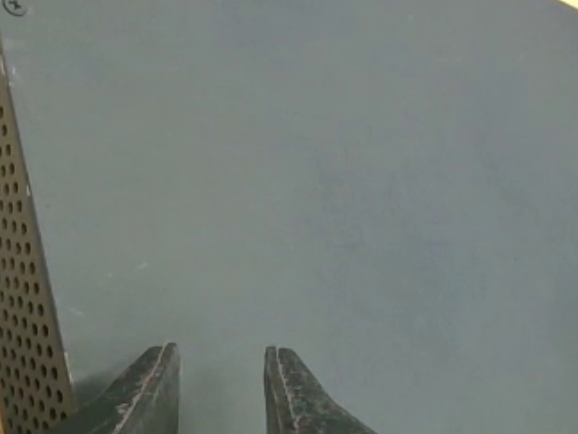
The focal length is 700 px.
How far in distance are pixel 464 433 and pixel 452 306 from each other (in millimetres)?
45

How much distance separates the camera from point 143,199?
0.18 meters

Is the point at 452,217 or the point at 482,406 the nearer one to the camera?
the point at 482,406

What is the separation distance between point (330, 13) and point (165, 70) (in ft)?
0.30

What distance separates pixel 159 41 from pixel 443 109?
0.14 meters

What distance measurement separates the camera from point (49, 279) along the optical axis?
0.15m

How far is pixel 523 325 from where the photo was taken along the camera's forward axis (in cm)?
27.6

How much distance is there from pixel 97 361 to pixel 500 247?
0.619 ft

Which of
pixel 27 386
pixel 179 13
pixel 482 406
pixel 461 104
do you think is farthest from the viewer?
pixel 461 104

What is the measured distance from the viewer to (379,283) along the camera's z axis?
0.23 metres

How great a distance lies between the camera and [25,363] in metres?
0.16

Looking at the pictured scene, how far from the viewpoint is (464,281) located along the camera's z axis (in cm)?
26.0

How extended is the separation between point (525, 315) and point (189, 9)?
172mm

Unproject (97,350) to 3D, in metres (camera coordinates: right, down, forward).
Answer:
(-0.042, 0.029, 0.148)

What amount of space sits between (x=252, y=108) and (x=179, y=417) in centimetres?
10.1

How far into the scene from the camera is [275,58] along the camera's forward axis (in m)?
0.23

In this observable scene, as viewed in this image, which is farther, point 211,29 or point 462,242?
point 462,242

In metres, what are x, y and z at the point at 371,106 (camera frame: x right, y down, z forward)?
(0.030, -0.040, 0.262)

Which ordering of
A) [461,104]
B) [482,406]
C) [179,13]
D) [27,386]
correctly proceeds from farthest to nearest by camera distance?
[461,104] → [482,406] → [179,13] → [27,386]

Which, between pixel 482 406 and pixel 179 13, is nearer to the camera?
pixel 179 13

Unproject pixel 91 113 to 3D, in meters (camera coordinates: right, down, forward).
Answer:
(-0.050, -0.026, 0.175)

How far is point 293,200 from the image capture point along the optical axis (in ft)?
0.70

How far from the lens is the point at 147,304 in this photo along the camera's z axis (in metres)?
0.16
